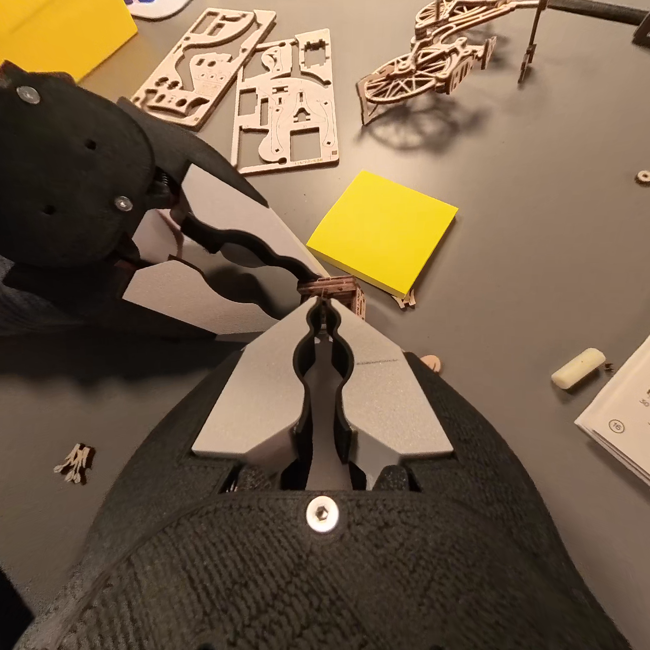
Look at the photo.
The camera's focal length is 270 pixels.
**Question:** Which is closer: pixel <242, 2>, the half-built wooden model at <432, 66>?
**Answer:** The half-built wooden model at <432, 66> is closer to the camera.

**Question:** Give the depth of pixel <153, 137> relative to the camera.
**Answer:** That's 11.9 centimetres.

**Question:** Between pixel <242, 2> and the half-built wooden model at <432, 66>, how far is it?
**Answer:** Estimated: 25.9 centimetres.

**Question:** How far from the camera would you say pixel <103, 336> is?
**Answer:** Estimated at 19.2 centimetres.

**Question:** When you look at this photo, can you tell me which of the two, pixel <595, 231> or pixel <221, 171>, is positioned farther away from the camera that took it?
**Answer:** Pixel <595, 231> is the more distant one.

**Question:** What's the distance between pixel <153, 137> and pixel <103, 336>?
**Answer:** My estimate is 14.1 centimetres.

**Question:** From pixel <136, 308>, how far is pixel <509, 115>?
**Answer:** Around 29.5 centimetres, point to point.

